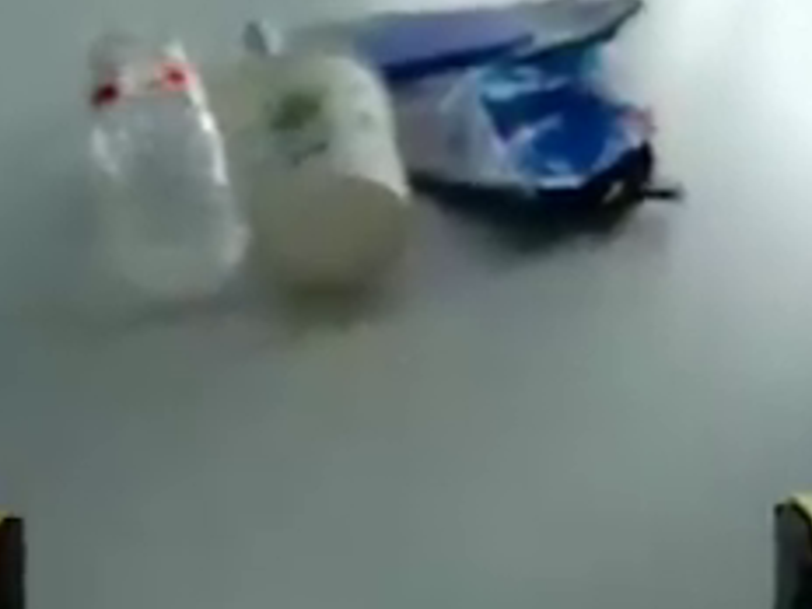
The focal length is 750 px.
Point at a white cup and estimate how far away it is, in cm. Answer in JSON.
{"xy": [327, 183], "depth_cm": 25.5}
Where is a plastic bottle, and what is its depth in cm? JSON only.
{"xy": [173, 225], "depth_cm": 26.1}
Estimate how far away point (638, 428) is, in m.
0.238
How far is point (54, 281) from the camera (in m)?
0.271
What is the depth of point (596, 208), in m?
0.350
